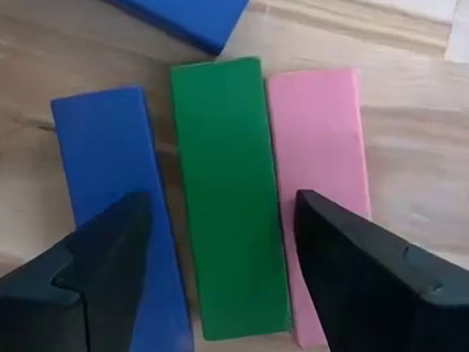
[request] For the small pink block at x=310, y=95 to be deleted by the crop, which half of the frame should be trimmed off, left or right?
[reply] Right
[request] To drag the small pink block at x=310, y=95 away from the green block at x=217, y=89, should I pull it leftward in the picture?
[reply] No
